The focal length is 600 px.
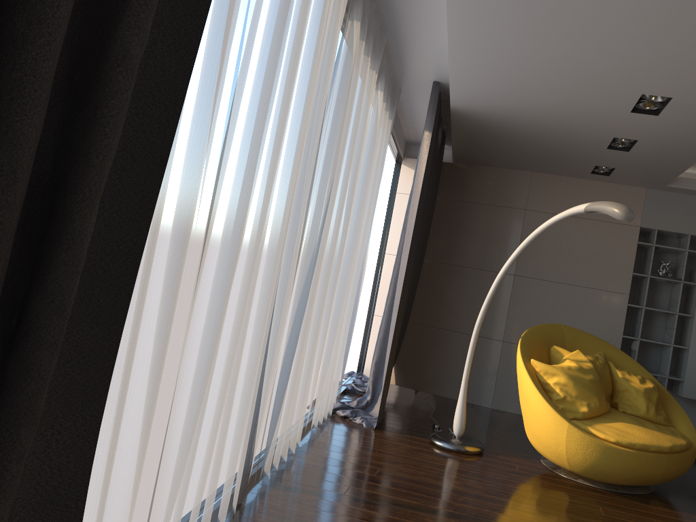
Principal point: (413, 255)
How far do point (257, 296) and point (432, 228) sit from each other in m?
4.28

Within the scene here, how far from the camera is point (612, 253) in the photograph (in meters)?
6.08

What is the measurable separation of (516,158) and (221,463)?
14.2ft

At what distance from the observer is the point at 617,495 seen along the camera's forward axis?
12.7 ft

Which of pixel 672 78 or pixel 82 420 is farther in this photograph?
pixel 672 78

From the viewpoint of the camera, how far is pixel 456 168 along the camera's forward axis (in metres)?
6.54

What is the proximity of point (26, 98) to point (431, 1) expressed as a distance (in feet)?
9.65

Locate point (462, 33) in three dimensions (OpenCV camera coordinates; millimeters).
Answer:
(268, -1210, 3267)

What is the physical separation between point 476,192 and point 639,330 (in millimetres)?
2192

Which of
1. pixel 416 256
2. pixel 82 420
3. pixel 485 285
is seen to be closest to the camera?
pixel 82 420

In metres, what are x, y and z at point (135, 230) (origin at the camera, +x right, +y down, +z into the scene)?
(-0.50, -0.04, 1.07)

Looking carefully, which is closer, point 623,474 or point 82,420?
point 82,420

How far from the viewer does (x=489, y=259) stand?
6.32 m

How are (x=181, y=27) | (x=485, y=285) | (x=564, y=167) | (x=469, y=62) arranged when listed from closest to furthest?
(x=181, y=27), (x=469, y=62), (x=564, y=167), (x=485, y=285)

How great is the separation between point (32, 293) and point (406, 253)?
12.2 feet

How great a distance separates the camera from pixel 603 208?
11.1 ft

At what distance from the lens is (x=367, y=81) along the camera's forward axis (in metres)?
3.76

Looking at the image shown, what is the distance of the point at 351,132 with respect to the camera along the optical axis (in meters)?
3.52

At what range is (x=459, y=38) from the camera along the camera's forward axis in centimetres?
334

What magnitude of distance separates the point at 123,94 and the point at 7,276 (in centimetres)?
32

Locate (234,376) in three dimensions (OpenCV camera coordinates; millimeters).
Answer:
(-669, 455, 2235)

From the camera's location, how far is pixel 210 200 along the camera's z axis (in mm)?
1760

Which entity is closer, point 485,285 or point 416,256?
point 416,256
